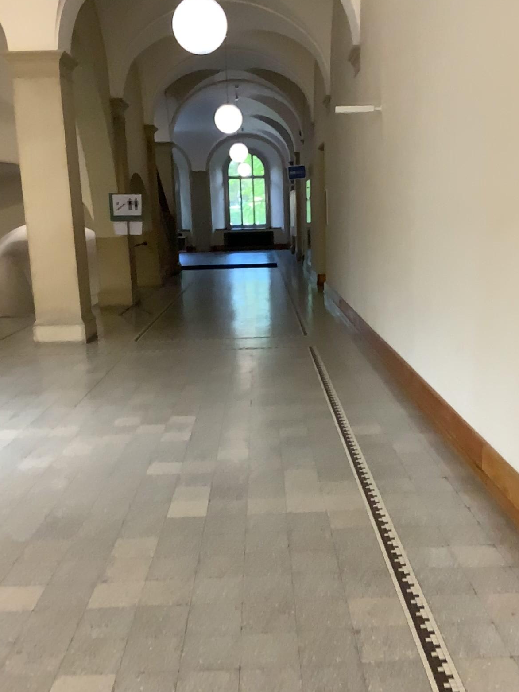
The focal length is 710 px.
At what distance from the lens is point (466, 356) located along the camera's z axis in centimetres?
412

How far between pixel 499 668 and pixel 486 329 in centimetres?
191

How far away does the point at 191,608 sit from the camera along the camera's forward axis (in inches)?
106

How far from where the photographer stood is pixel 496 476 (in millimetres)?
3487

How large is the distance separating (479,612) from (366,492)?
120cm

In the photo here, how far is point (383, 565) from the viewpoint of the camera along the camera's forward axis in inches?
116

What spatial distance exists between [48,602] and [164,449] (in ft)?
5.86

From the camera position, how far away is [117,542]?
10.6ft

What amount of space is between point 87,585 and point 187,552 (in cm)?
46

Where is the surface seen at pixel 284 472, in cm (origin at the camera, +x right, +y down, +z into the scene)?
(14, 72, 405)

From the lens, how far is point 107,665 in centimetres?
236

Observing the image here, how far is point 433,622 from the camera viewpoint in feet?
8.26

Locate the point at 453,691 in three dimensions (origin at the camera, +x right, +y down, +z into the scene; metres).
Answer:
(0.59, 1.06, 2.15)

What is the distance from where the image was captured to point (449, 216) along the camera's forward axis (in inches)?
172

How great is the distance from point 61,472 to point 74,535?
2.90 ft

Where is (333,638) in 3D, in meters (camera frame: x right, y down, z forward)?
(0.26, 1.02, 2.46)

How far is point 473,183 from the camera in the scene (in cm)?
387
